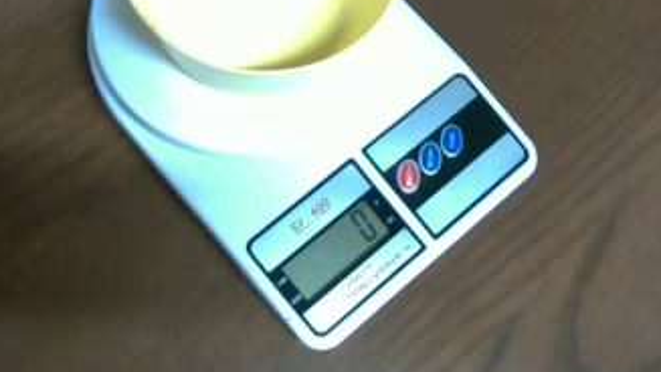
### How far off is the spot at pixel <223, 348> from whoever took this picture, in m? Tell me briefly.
Estimated at 0.301 m.

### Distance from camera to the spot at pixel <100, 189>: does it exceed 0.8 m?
No

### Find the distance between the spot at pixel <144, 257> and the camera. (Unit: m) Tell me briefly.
Roughly 0.309 m from the viewpoint.

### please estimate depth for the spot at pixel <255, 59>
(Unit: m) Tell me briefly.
Around 0.307 m.

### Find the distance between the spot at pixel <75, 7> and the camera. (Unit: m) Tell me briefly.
Looks like 0.346 m.

